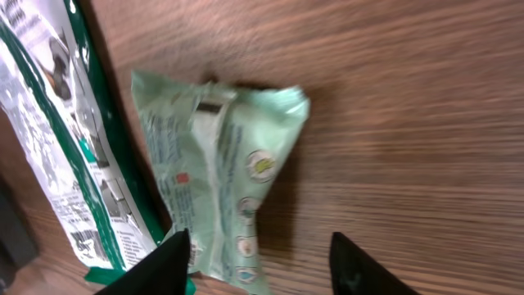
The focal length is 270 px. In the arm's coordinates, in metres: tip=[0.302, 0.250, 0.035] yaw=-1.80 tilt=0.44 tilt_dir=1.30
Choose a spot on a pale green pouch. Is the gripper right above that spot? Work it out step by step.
Pale green pouch: at (223, 130)
Going straight down, the gripper lands at: (299, 182)
Error right in the image ≈ -0.023 m
Error up in the image ≈ 0.035 m
Image right, in the arm's axes = (cos(yaw), sin(yaw)) = (cos(-1.80), sin(-1.80)) = (-0.227, -0.974)
Image up, in the arm's axes = (-sin(yaw), cos(yaw)) = (0.974, -0.227)
Move = error right * image right + error up * image up = -0.023 * (-0.227, -0.974) + 0.035 * (0.974, -0.227) = (0.039, 0.014) m
New position = tip + move = (0.302, 0.250) + (0.039, 0.014) = (0.341, 0.264) m
Distance to move = sqrt(0.039^2 + 0.014^2) = 0.041 m
Lined up (within 0.02 m)? 0.041 >= 0.02, so no
